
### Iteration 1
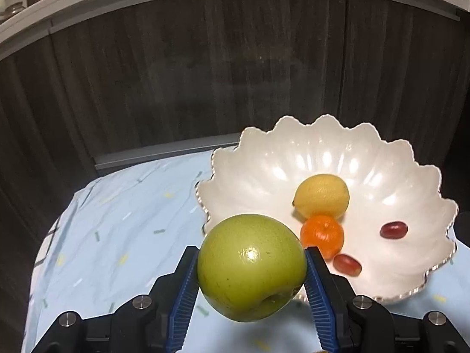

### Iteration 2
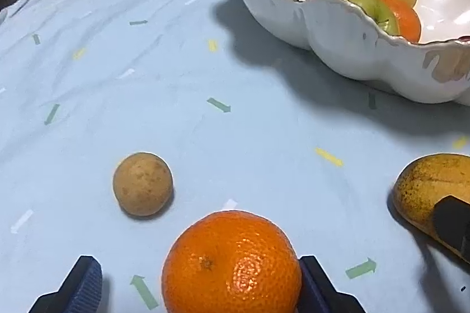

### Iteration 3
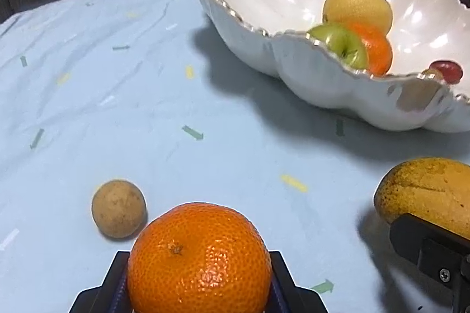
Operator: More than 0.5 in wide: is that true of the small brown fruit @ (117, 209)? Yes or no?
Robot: Yes
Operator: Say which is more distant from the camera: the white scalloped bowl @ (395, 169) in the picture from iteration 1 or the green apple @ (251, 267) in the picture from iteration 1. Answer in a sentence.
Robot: The white scalloped bowl sits farther back.
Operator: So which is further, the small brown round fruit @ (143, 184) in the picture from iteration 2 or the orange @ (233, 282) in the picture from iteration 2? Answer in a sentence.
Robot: It's the small brown round fruit.
